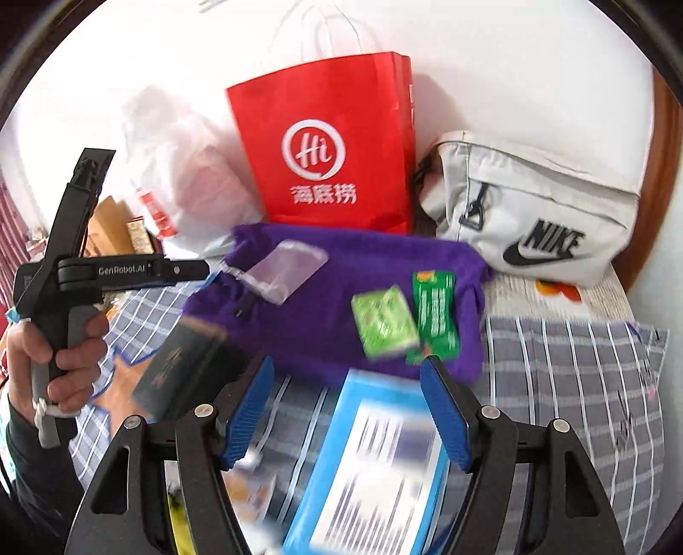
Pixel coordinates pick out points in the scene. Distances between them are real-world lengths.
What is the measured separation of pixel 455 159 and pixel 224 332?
0.33 metres

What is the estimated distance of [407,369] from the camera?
0.24 m

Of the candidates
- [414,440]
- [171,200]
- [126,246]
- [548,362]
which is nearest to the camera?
[414,440]

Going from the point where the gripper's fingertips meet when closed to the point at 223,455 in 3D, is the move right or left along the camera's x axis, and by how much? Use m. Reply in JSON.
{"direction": "left", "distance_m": 0.034}

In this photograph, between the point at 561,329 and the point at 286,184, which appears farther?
the point at 286,184

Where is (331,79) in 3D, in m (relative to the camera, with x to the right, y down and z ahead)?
(-0.017, -0.234, 0.222)

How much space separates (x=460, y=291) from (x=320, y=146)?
24.0 centimetres

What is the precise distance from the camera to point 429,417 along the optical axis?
16.2cm

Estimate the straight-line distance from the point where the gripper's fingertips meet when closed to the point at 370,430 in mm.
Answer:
69

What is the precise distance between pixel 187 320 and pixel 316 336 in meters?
0.15

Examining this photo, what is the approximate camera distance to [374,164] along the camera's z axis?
11.43 inches

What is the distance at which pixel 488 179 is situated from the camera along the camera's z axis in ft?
0.85

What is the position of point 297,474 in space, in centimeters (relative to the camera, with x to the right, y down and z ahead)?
(-4.4, 16.4, 19.0)

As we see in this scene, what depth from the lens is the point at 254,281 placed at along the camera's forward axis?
34.0 cm

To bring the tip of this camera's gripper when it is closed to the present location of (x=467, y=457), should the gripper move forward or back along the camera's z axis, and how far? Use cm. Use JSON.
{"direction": "back", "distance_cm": 6.8}

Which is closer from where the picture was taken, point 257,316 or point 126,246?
point 257,316

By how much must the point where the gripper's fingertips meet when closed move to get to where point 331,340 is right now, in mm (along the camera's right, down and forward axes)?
(-18, 17, 152)

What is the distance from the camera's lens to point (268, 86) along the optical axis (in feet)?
0.79

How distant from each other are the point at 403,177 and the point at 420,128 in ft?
0.41

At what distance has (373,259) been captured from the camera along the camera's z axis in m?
0.36

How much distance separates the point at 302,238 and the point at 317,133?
0.532 ft

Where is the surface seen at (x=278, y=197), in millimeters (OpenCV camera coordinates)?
(-105, -141, 372)

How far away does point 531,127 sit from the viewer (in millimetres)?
270

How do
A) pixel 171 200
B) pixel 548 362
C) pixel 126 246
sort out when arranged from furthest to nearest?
pixel 126 246
pixel 171 200
pixel 548 362

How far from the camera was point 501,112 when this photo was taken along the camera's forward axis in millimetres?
275

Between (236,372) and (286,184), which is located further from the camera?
(286,184)

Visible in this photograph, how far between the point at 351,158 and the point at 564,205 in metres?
0.27
